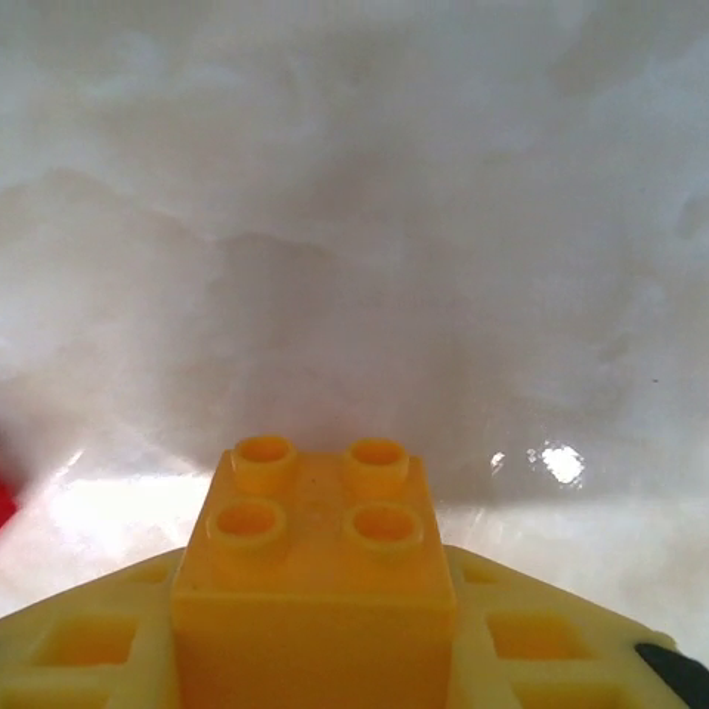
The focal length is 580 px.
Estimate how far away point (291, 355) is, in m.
0.10
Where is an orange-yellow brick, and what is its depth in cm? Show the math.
Location: (315, 594)
Opposite edges: (179, 572), (448, 572)
Apparent size = 448 - 179 = 269 px
Physical size ≈ 3.2 cm
Depth = focal length * physical size / apparent size = 580 * 3.2 / 269 = 6.9 cm
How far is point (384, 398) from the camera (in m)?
0.10
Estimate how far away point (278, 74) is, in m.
0.09
